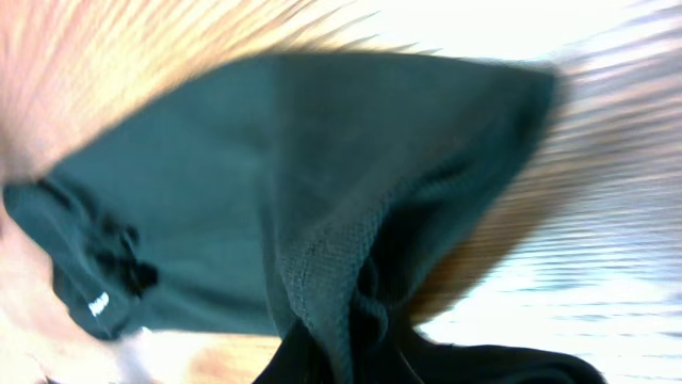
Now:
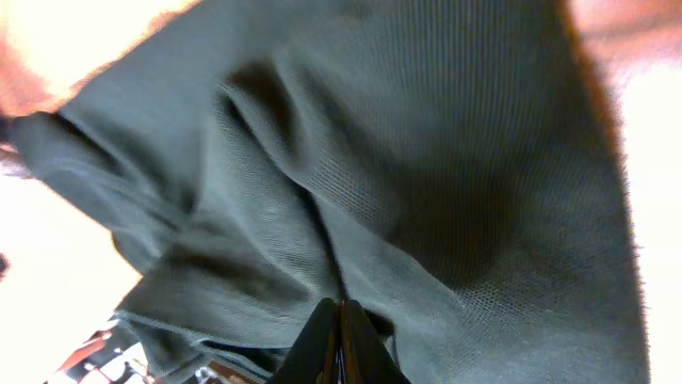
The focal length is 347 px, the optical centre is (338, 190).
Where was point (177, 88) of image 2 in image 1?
[110, 159]
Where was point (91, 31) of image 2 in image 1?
[72, 132]
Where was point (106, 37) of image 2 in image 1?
[79, 135]
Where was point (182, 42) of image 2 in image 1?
[114, 138]
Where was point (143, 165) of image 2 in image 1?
[86, 202]
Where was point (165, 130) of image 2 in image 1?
[102, 182]
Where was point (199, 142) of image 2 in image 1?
[118, 187]
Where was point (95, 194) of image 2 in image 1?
[53, 225]
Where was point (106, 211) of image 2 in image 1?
[57, 237]
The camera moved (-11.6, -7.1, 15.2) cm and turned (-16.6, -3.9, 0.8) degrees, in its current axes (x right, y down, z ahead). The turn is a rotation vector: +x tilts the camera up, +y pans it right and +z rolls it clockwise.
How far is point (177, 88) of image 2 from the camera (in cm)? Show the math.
Match in image 1: (110, 159)
Lens distortion: small
With the camera's turn undone = (110, 159) rotated by (16.6, 3.9, -0.8) degrees = (127, 59)
Disparity in x = 127 - 177 = -50 px
Pixels from centre = 127 - 338 = -211 px
Depth = (focal length * move right - pixels from centre * move ahead) / disparity = (347 * (-11.6) - (-211) * 15.2) / (-50) = (-4025.2 - (-3207.2)) / (-50) = -818 / (-50) = 16.4 cm
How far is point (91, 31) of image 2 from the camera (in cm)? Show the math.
Match in image 1: (72, 132)
Lens distortion: small
With the camera's turn undone = (72, 132) rotated by (16.6, 3.9, -0.8) degrees = (84, 30)
Disparity in x = 84 - 91 = -7 px, too small to triangulate
Estimated depth ~ 18.4 cm
